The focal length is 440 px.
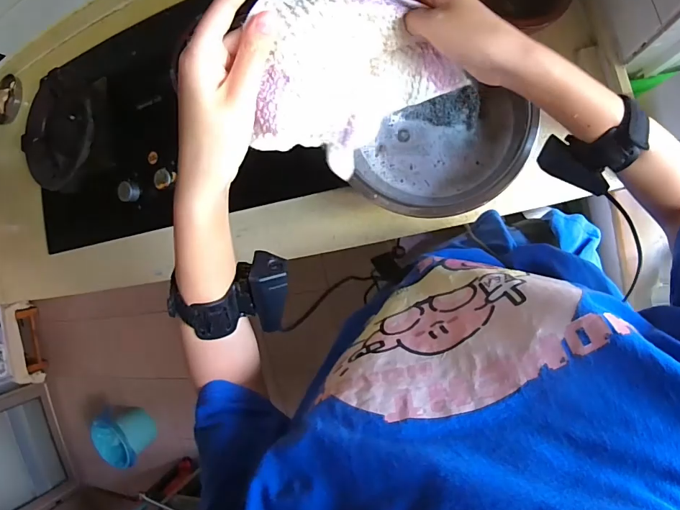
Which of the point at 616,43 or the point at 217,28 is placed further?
the point at 616,43

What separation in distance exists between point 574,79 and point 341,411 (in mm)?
282

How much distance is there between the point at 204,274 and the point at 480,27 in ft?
0.875

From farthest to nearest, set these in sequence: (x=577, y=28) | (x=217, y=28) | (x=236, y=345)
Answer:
(x=577, y=28) → (x=236, y=345) → (x=217, y=28)

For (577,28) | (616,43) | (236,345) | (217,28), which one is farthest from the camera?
(577,28)

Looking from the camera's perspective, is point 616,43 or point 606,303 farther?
point 616,43

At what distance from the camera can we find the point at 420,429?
0.761ft

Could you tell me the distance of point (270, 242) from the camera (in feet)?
2.280

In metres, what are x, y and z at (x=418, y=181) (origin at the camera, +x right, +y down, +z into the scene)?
(0.109, -0.102, 0.604)

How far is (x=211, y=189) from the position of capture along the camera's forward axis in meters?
0.278

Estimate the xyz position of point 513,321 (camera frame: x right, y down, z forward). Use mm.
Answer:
(110, 45, 268)

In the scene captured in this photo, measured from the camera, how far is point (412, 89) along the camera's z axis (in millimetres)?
358

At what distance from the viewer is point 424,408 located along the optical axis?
0.245 metres

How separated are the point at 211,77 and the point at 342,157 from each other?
152mm

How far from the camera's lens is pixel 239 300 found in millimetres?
352

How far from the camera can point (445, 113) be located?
0.575m

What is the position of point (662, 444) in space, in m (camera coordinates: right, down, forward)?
(0.143, 0.097, 0.153)

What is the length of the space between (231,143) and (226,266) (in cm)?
10.0

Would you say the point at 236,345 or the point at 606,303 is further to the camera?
the point at 236,345

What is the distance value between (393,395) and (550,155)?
0.788ft

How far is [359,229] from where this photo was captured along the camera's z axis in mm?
668

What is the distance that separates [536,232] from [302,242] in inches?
13.92

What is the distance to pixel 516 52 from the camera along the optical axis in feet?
0.881
